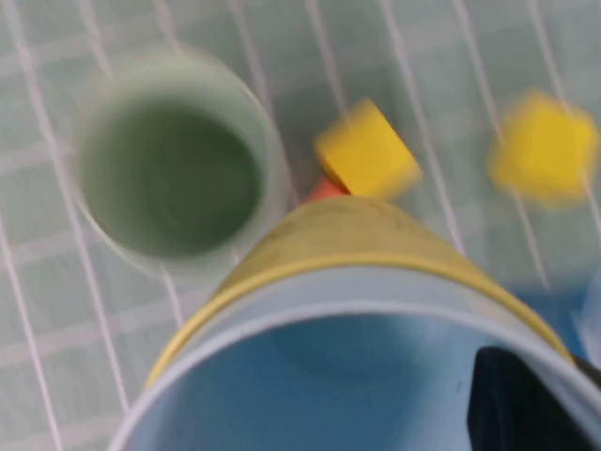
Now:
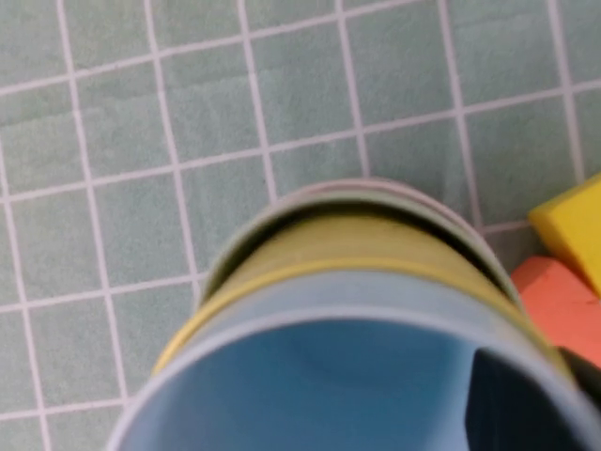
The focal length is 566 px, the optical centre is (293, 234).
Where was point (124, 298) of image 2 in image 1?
[22, 268]
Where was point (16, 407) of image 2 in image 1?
out of view
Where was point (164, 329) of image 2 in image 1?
[59, 289]
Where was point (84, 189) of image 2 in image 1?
out of view
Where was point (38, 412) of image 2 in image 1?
out of view
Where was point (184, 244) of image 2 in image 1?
[69, 219]
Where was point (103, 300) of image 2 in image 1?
[4, 272]
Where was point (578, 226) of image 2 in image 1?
[351, 172]
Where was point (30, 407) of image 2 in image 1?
out of view
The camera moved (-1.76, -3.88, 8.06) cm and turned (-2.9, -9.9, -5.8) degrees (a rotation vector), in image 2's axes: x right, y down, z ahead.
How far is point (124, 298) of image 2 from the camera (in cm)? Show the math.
In image 1: (22, 268)
Lens distortion: small
Corrected for the turn = (22, 268) rotated by (2.9, 9.9, 5.8) degrees = (134, 217)
Disparity in y = 217 - 298 = -81 px
Pixels from centre = 217 - 234 = -17 px
Depth = (focal length * move down - pixels from centre * move ahead) / disparity = (566 * (-3.88) - (-17) * 8.06) / (-81) = (-2196.08 - (-137.02)) / (-81) = -2059.06 / (-81) = 25.4 cm
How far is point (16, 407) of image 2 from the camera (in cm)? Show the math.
In image 1: out of view, so can't triangulate
Estimated depth: about 26.8 cm
